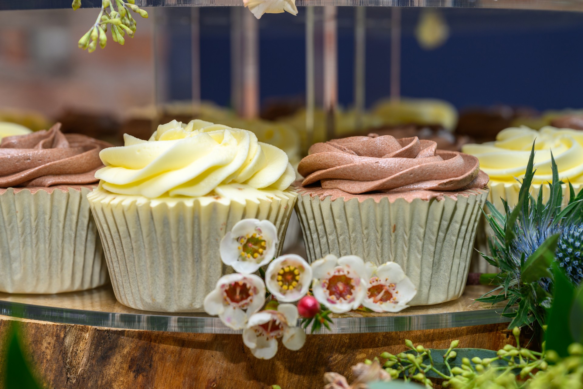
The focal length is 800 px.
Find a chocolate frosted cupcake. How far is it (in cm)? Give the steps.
Position in the image: (393, 207)
Endpoints: (299, 170), (474, 237)
Apparent size = sqrt((474 - 299)^2 + (237 - 170)^2) = 187 px
Real size ≈ 6.5 cm
Depth = focal length * real size / apparent size = 800 * 6.5 / 187 = 27.8 cm
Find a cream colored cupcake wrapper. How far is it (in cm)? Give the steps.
Position in the image: (173, 245)
Endpoints: (107, 260), (288, 217)
Apparent size = sqrt((288 - 107)^2 + (260 - 217)^2) = 186 px
Real size ≈ 6.3 cm
Depth = focal length * real size / apparent size = 800 * 6.3 / 186 = 27.1 cm
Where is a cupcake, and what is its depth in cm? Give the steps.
Position in the image: (183, 208)
Endpoints: (110, 273), (260, 142)
Apparent size = sqrt((260 - 110)^2 + (273 - 142)^2) = 199 px
Real size ≈ 6.7 cm
Depth = focal length * real size / apparent size = 800 * 6.7 / 199 = 26.9 cm
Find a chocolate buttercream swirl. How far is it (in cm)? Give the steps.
Position in the image: (389, 165)
Endpoints: (299, 162), (487, 176)
Apparent size = sqrt((487 - 299)^2 + (176 - 162)^2) = 189 px
Real size ≈ 6.6 cm
Depth = focal length * real size / apparent size = 800 * 6.6 / 189 = 27.9 cm
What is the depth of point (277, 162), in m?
0.285
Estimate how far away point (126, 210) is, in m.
0.265
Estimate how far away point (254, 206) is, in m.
0.266
